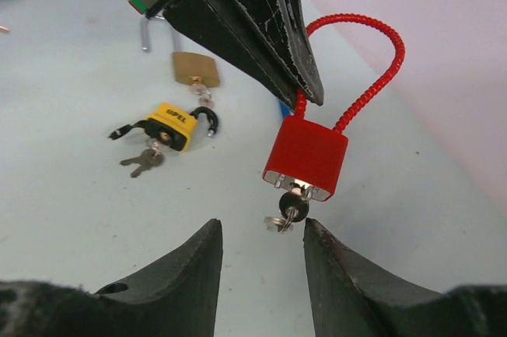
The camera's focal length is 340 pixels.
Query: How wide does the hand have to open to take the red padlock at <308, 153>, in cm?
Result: Approximately 3.2 centimetres
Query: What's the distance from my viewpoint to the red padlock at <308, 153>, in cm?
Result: Approximately 15.0 centimetres
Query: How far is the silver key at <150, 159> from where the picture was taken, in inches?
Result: Approximately 13.5 inches
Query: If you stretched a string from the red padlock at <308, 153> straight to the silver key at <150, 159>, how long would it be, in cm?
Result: Approximately 23.6 centimetres
